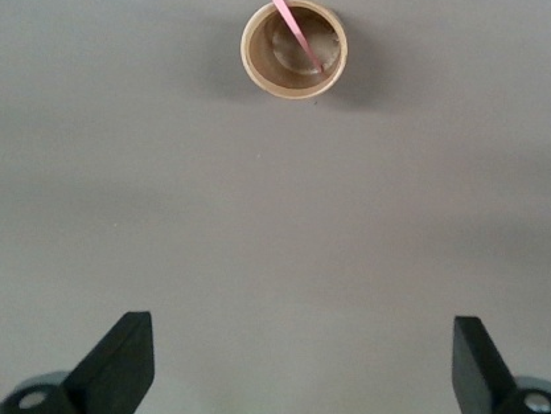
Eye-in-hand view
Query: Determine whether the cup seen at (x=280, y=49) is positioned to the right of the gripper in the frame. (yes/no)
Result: No.
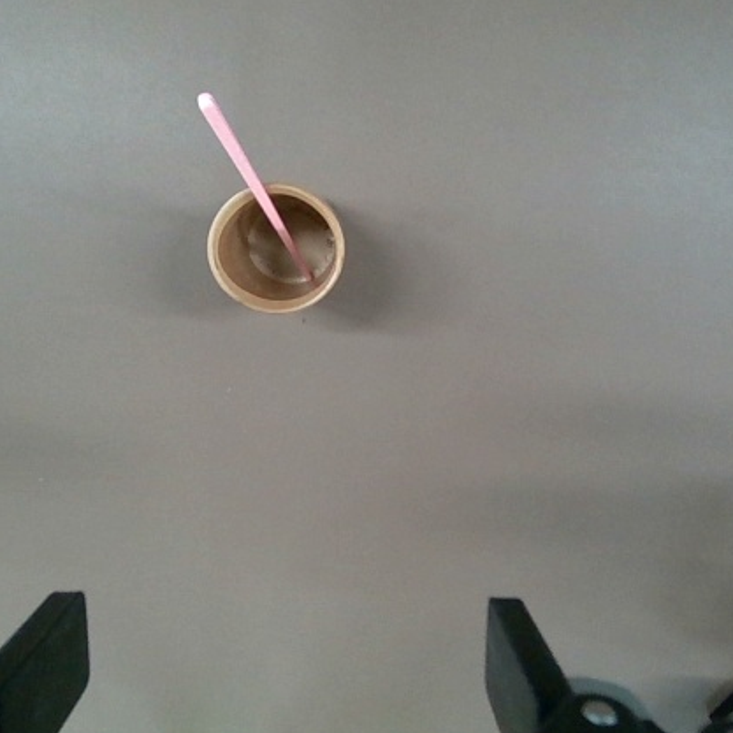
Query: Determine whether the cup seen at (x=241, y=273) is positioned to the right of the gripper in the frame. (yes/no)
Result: No.
